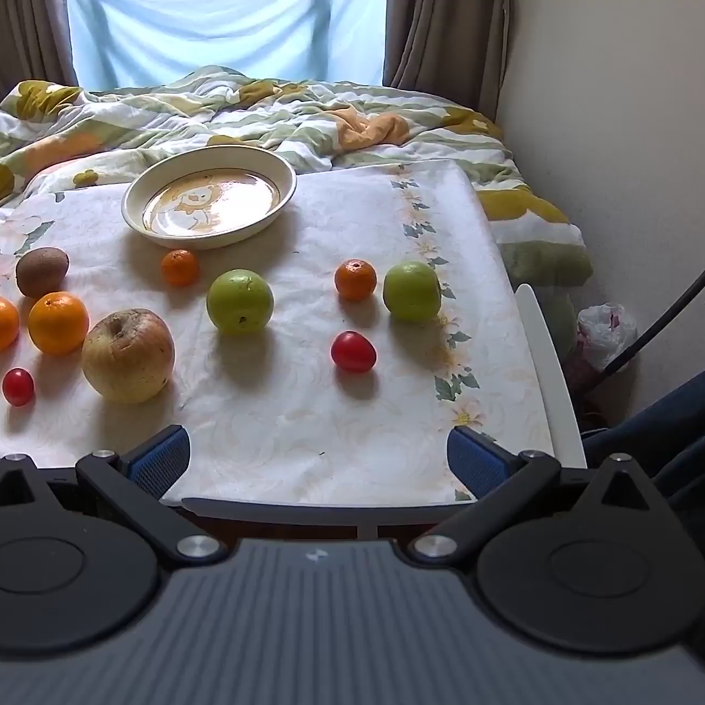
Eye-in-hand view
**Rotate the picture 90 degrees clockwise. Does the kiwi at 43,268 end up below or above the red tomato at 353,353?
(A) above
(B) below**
A

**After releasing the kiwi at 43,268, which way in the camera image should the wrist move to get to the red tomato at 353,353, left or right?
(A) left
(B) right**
B

